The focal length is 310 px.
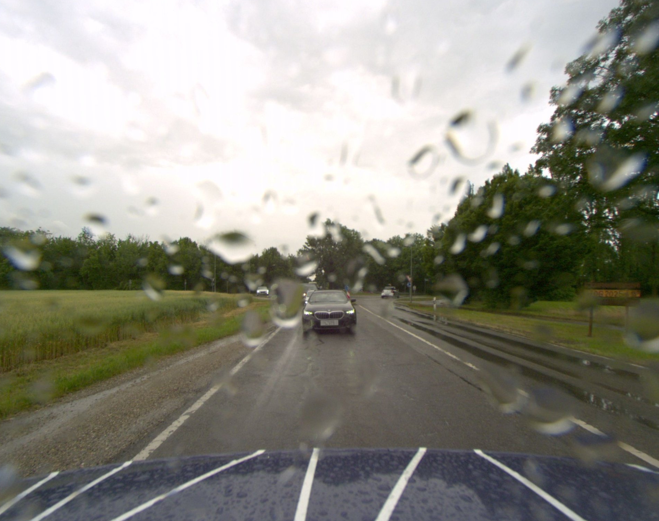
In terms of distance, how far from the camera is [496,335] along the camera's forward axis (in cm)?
1117

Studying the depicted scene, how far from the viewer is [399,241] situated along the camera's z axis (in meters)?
79.3

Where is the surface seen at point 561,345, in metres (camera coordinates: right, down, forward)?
(6.87, 2.56, 9.42)

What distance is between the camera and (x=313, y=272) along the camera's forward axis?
50.7 meters

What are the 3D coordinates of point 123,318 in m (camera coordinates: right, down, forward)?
(-7.20, 2.03, 10.53)

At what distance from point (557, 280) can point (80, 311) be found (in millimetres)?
28228

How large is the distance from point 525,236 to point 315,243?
32298mm

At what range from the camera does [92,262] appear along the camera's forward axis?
2439 inches

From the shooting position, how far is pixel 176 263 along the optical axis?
2474 inches

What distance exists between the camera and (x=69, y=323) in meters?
8.52

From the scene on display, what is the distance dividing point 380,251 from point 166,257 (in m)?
47.1

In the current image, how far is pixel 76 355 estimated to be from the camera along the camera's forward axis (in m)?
8.23

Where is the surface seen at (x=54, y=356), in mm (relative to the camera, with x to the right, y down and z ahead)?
(-7089, 2470, 7588)

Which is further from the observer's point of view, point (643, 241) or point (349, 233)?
point (643, 241)

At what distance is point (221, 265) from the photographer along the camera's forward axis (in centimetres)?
6416

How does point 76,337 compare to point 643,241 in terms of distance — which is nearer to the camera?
point 76,337

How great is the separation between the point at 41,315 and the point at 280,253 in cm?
6261

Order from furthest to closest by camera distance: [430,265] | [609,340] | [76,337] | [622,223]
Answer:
[430,265], [622,223], [609,340], [76,337]

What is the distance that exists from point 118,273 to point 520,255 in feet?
245

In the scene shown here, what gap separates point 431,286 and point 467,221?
178ft

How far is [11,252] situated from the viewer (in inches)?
2803

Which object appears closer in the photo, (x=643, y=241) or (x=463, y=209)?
(x=463, y=209)

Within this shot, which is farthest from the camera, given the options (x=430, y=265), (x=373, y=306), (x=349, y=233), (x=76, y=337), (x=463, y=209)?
(x=349, y=233)
